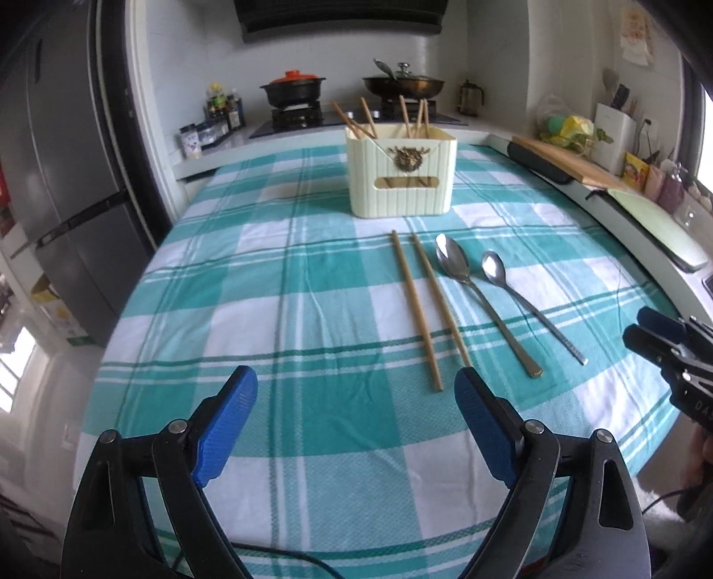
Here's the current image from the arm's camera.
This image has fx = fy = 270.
Camera-wise, the surface at (474,443) or the surface at (323,289), which is closer?
=> the surface at (474,443)
What's the depth to the surface at (508,166)?
=> roughly 61.4 cm
The surface at (345,247) from the surface at (389,247), distance?
=> roughly 5.8 cm
Which of the surface at (318,483) and the surface at (137,398) is the camera farther from?
=> the surface at (137,398)
Depth estimate for the surface at (345,247), please.
=> roughly 35.9 cm
Now find how far the surface at (508,166) is from the surface at (474,443).
=> roughly 72.4 cm
Give me the depth of the surface at (389,247).
=> roughly 35.4 cm
